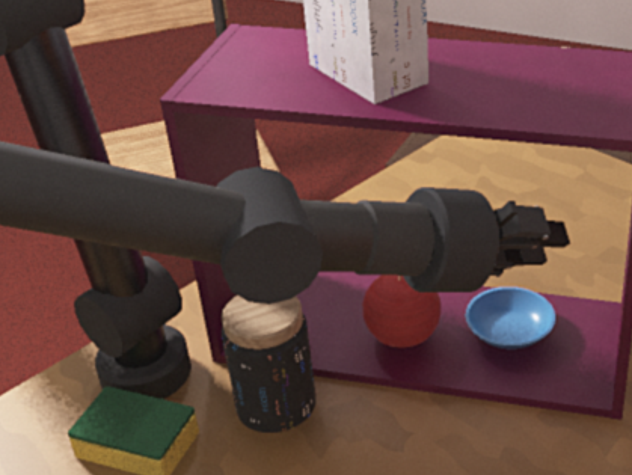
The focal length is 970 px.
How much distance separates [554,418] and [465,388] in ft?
0.287

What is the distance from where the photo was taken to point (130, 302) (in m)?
0.904

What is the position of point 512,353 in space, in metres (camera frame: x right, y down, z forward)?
(0.193, 0.115, 0.946)

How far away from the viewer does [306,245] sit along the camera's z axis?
628 millimetres

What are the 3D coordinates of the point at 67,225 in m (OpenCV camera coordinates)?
(-0.147, -0.008, 0.599)

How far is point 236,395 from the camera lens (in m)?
0.899

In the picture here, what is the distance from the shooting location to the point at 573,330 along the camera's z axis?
0.963 m

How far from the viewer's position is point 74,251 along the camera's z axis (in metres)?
2.832

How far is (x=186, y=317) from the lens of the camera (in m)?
1.058

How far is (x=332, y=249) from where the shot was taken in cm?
65.4

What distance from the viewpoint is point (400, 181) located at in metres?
1.235

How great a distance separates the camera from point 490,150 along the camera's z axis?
127.9cm

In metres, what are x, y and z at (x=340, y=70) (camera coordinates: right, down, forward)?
(0.020, -0.141, 0.814)
